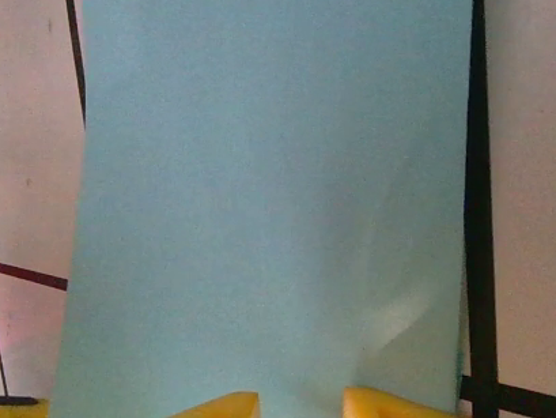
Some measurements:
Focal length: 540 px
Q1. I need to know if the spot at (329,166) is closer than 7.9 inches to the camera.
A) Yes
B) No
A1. A)

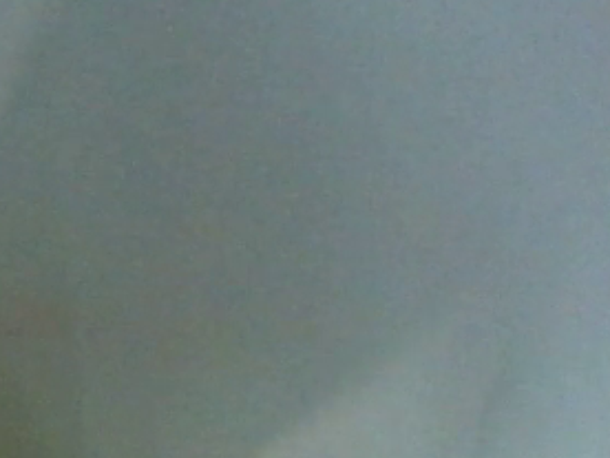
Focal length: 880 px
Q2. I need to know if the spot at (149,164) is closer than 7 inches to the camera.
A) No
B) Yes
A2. B)

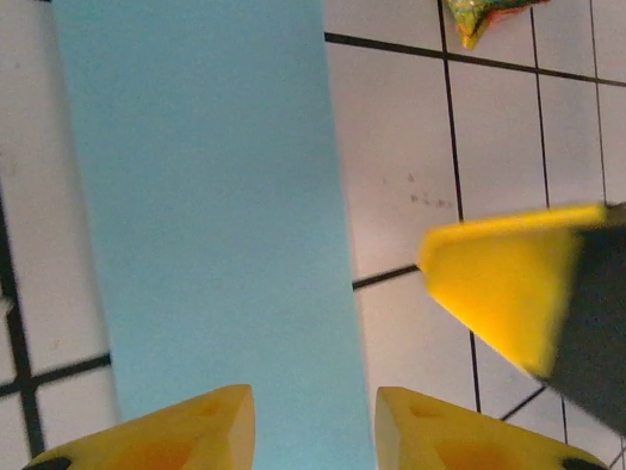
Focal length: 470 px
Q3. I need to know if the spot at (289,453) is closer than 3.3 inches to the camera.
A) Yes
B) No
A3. B)

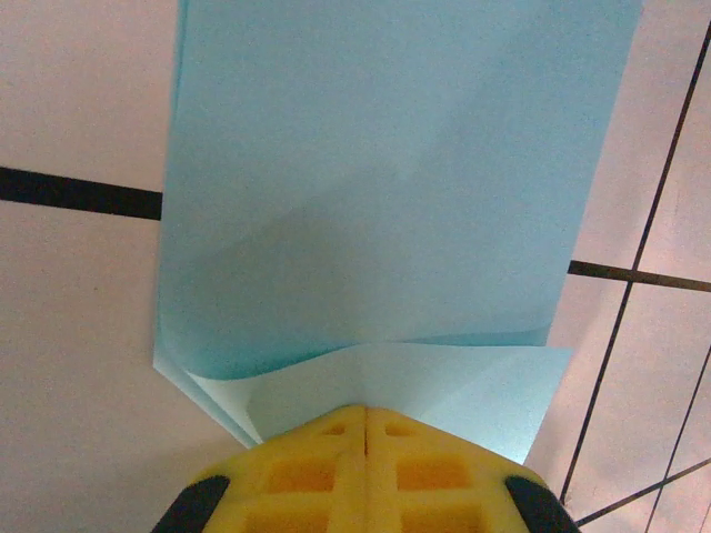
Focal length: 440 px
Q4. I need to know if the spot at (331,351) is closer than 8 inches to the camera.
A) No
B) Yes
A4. B)

